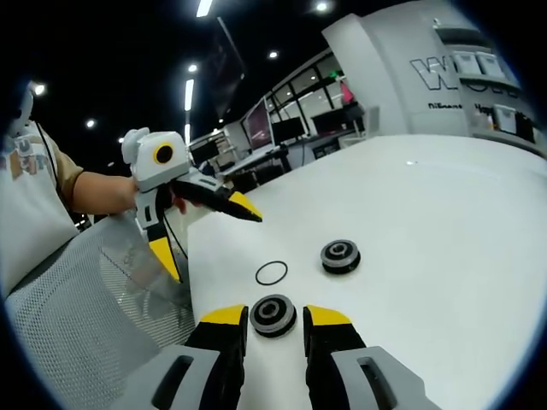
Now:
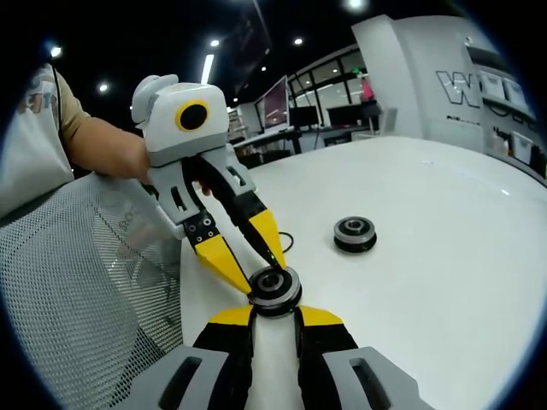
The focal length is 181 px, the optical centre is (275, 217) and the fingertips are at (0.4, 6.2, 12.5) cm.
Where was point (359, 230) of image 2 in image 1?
[343, 253]
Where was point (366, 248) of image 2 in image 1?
[352, 268]
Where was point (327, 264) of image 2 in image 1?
[318, 287]
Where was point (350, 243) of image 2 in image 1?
[337, 266]
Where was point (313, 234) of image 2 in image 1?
[304, 259]
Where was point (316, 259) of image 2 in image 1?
[308, 283]
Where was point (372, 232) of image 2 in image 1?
[355, 253]
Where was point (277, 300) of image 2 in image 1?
[276, 325]
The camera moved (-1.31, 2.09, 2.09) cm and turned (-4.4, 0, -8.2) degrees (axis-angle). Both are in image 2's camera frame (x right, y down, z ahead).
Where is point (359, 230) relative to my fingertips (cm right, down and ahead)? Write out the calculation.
Match in image 1: (343, 253)
Lens distortion: too large to triangulate
Depth by eye ≈ 15.4 cm
Right of the camera ≈ 7.7 cm
Down from the camera ≈ 1.2 cm
Offset = (right, down, depth) − fingertips = (7.7, 1.2, 15.4) − (0.4, 6.2, 12.5) = (7.3, -5.0, 2.9) cm
Would closing now pinch that exact spot? no
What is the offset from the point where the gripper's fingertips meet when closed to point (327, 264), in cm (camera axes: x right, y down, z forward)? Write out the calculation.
Match in image 1: (318, 287)
Lens distortion: small
Corrected for the turn = (318, 287) rotated by (4.4, 0, 8.2) degrees = (308, 277)
Parallax in x = 308 − 327 = -19 px
Pixels from centre = 308 − 275 = 33 px
Depth = (focal length × move right − pixels from centre × move ahead) ÷ parallax = (181 × (-1.31) − 33 × 2.09) ÷ (-19) = (-237.11 − 68.97) ÷ (-19) = -306.08 ÷ (-19) = 16.1 cm
Right of the camera ≈ 4.9 cm
Down from the camera ≈ 4.4 cm
Offset = (right, down, depth) − fingertips = (4.9, 4.4, 16.1) − (0.4, 6.2, 12.5) = (4.5, -1.8, 3.6) cm
Would closing now pinch that exact spot? no
